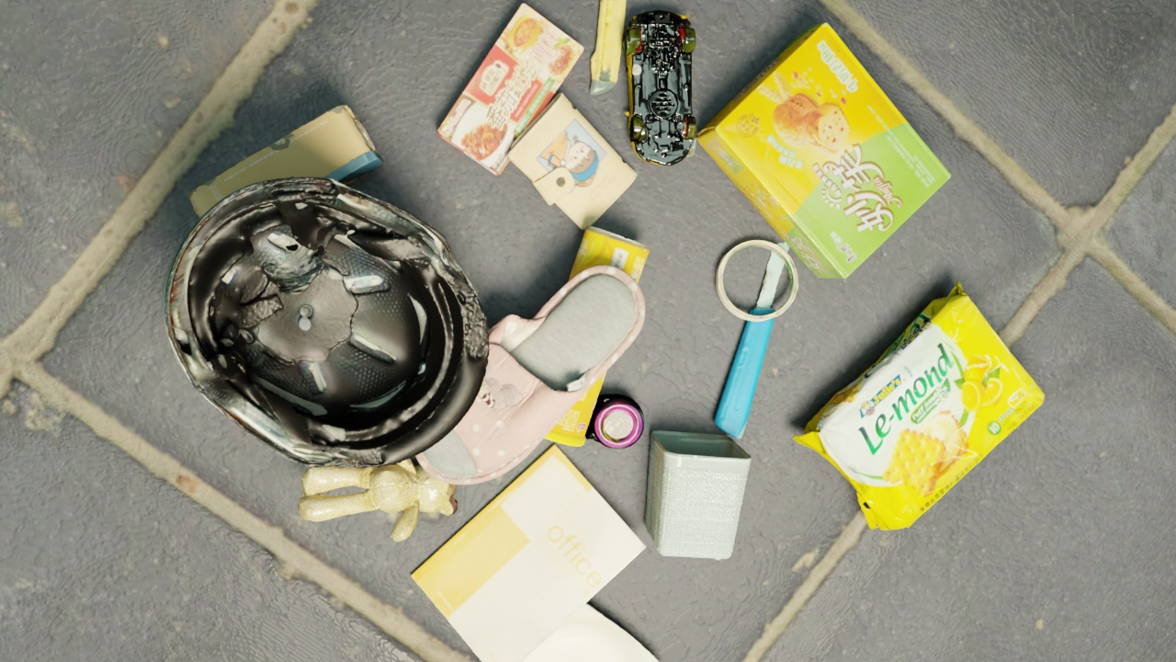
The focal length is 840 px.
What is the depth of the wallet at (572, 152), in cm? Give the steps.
Endpoints: (532, 123), (610, 207)
True size ≈ 11.4 cm
Size in pixels = sqrt((610 - 532)^2 + (207 - 123)^2) = 115 px
Distance = focal length * true size / size in pixels = 840 * 11.4 / 115 = 83.3 cm
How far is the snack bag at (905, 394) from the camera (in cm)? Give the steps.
Endpoints: (846, 479), (1000, 338)
True size ≈ 22.5 cm
Size in pixels = sqrt((1000 - 846)^2 + (479 - 338)^2) = 209 px
Distance = focal length * true size / size in pixels = 840 * 22.5 / 209 = 90.4 cm
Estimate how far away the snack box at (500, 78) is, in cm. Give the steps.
Endpoints: (555, 24), (466, 155)
True size ≈ 15.7 cm
Size in pixels = sqrt((555 - 466)^2 + (155 - 24)^2) = 158 px
Distance = focal length * true size / size in pixels = 840 * 15.7 / 158 = 83.5 cm
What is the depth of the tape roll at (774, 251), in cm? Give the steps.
Endpoints: (714, 280), (799, 280)
True size ≈ 8.9 cm
Size in pixels = 799 - 714 = 85 px
Distance = focal length * true size / size in pixels = 840 * 8.9 / 85 = 88.0 cm
